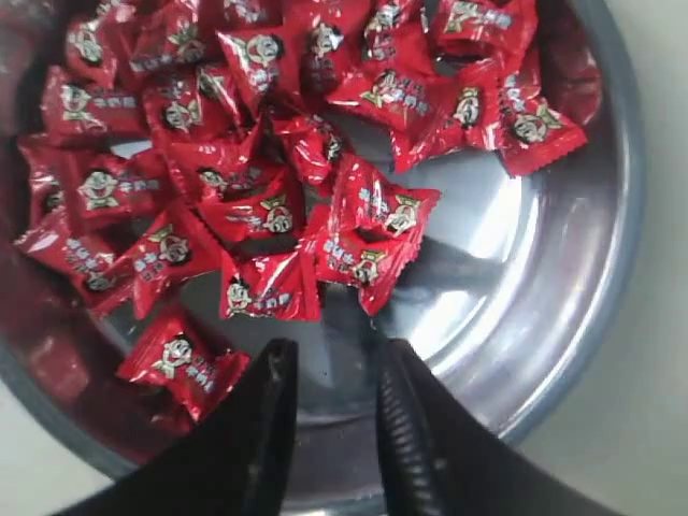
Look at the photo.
### Checking: how far is point (497, 481) from point (520, 195)? Measure in mm. A rough figure will do.
149 millimetres

### Point (461, 350) is how far from the camera? Measure in mm. A rough figure will do.
203 millimetres

### Given point (497, 481) and point (299, 33), return the one farther from the camera.
point (299, 33)

### What's the camera depth reading for point (141, 191)? Measure in mm. A rough figure will do.
195 millimetres

